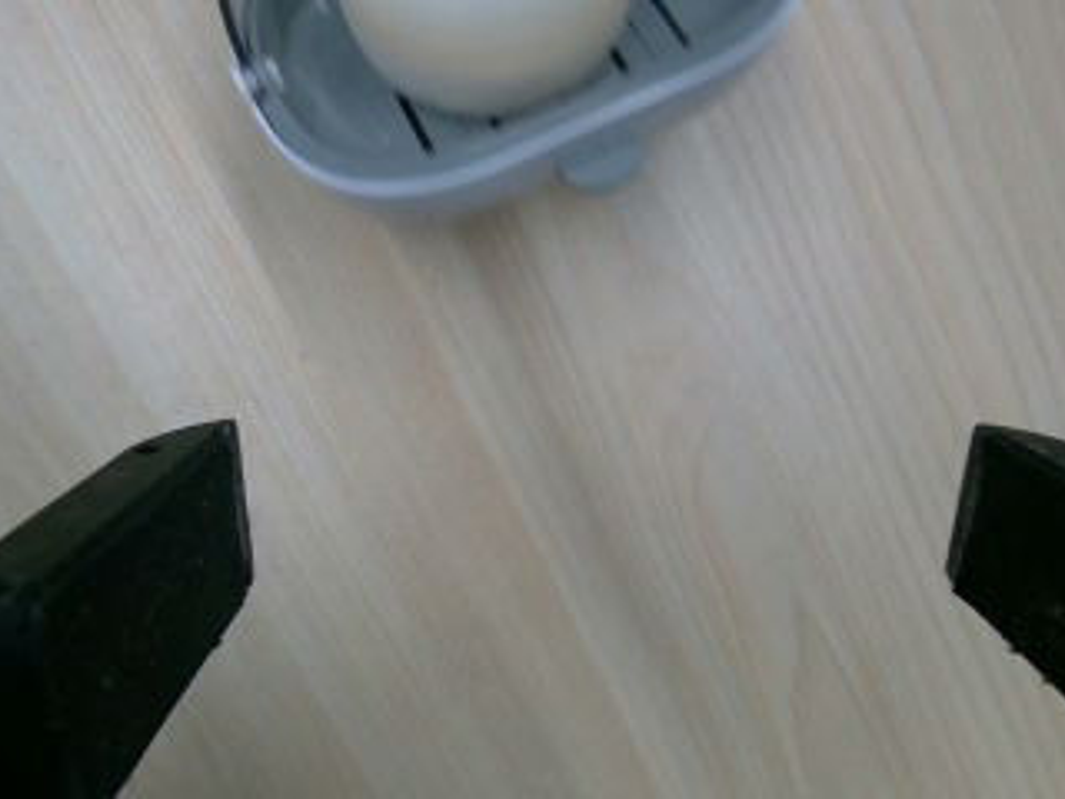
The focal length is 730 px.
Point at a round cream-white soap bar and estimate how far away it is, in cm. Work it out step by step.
Position in the image: (480, 58)
Opposite edges: (371, 58), (600, 58)
Span in pixels = 600 - 371 = 229 px
Actual span ≈ 5.0 cm
Distance = focal length · actual span / span in pixels = 730 · 5.0 / 229 = 15.9 cm
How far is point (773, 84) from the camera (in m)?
0.221
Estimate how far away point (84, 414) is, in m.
0.203
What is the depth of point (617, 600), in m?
0.233
